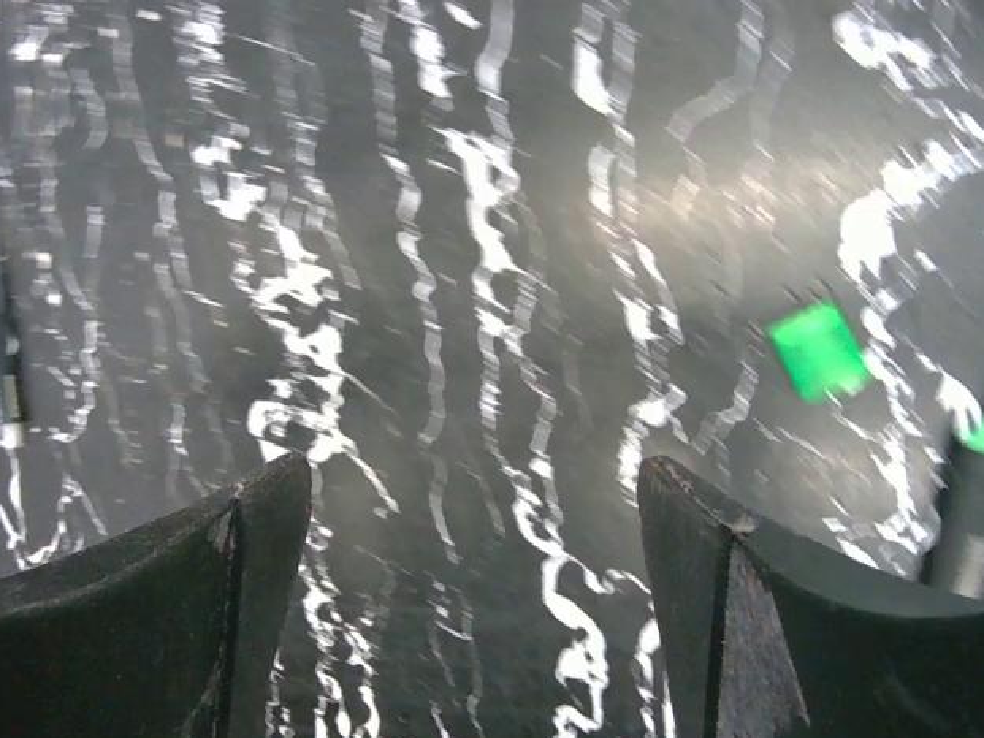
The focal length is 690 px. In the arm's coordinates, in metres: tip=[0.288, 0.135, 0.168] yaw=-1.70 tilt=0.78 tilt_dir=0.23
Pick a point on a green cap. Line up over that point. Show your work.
Green cap: at (818, 350)
Where the gripper would land: (606, 375)
Error right in the image ≈ 0.083 m
Error up in the image ≈ 0.014 m
Image right, in the arm's axes = (cos(yaw), sin(yaw)) = (cos(-1.70), sin(-1.70)) = (-0.129, -0.992)
Image up, in the arm's axes = (-sin(yaw), cos(yaw)) = (0.992, -0.129)
Move = error right × image right + error up × image up = 0.083 × (-0.129, -0.992) + 0.014 × (0.992, -0.129) = (0.003, -0.084) m
Target = tip + move = (0.288, 0.135) + (0.003, -0.084) = (0.291, 0.051) m
Distance to move = √(0.003² + (-0.084)²) = 0.084 m
Lined up to begin with (within 0.02 m)? 0.084 ≥ 0.02, so no
